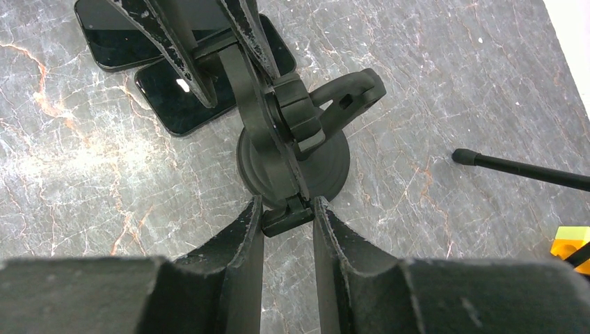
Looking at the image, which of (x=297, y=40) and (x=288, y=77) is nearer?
(x=288, y=77)

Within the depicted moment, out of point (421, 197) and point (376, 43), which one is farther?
point (376, 43)

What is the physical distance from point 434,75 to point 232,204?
29.0 cm

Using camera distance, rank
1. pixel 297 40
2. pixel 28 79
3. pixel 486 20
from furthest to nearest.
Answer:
pixel 486 20 → pixel 297 40 → pixel 28 79

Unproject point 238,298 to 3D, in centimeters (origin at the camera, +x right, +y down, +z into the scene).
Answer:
(-1.2, 2.8, 6.5)

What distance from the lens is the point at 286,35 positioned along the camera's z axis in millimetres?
329

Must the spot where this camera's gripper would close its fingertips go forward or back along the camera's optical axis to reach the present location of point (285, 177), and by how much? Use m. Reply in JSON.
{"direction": "back", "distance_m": 0.028}

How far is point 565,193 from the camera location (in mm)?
389

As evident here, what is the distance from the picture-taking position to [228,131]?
0.956 feet

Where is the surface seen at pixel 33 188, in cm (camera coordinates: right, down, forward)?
(-21.1, 1.7, 24.1)

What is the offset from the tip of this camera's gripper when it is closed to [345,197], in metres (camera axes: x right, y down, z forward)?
(0.055, 0.014, 0.159)

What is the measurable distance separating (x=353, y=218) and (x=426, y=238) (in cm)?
8.8

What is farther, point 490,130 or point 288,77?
point 490,130

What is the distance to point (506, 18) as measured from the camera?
42.6 centimetres

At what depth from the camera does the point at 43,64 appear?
26.1cm

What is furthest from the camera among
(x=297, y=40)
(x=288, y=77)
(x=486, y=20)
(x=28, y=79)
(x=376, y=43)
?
(x=486, y=20)

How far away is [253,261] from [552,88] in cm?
52.1

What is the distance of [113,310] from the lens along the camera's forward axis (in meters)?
0.031

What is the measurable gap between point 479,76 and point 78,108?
45.6 cm

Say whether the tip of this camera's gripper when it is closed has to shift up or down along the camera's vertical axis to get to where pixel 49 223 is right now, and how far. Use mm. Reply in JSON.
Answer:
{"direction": "down", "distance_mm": 27}

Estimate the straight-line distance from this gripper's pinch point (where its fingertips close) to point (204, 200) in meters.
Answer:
0.148

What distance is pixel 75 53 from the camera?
269mm

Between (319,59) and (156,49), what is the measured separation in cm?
16.6

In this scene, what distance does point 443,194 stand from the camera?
1.116 feet

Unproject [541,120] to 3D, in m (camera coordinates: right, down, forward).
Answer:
(0.336, -0.065, 0.404)

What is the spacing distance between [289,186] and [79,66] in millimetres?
260

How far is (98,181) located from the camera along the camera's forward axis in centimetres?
25.4
